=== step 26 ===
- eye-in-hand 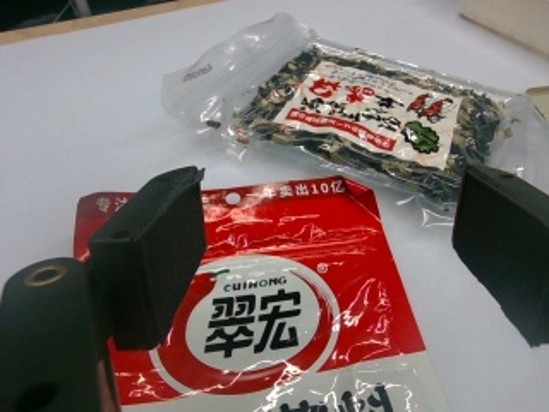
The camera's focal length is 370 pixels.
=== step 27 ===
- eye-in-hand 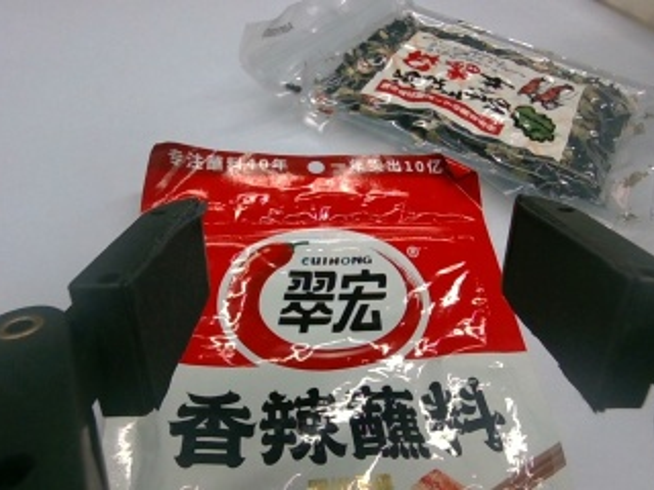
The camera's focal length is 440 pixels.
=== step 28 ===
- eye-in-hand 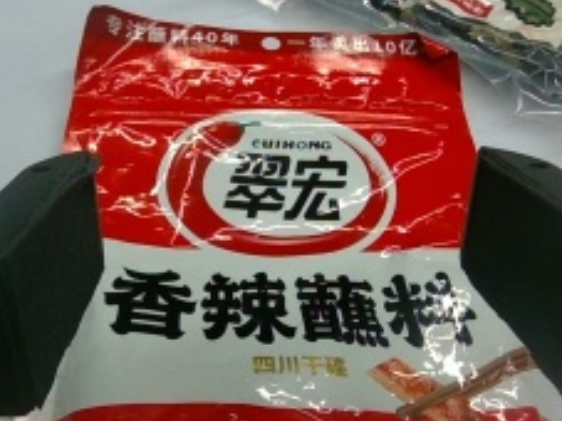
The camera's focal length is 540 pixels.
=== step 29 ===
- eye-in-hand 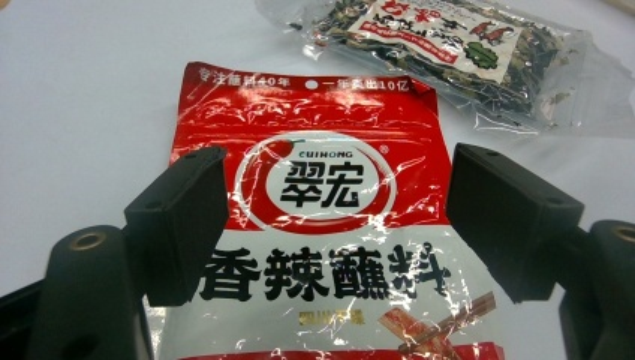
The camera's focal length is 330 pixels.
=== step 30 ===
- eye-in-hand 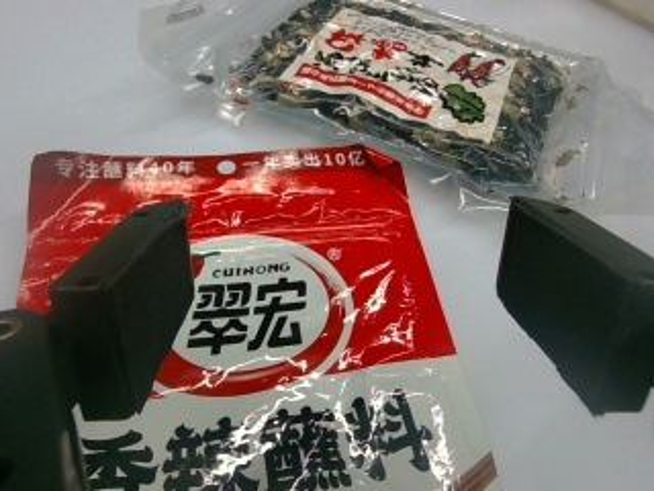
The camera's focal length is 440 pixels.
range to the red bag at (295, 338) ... 16.3 cm.
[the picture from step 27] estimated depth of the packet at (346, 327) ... 17.5 cm.
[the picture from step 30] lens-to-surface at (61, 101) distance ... 23.7 cm.
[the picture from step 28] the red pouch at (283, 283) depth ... 16.9 cm.
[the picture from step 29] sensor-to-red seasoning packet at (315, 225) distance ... 16.1 cm.
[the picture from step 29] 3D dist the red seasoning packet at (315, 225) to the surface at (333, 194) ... 2.1 cm.
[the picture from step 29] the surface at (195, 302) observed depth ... 12.6 cm.
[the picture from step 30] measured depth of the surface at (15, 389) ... 5.7 cm.
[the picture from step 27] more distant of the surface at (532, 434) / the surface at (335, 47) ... The surface at (335, 47).
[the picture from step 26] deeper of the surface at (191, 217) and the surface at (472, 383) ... The surface at (472, 383).
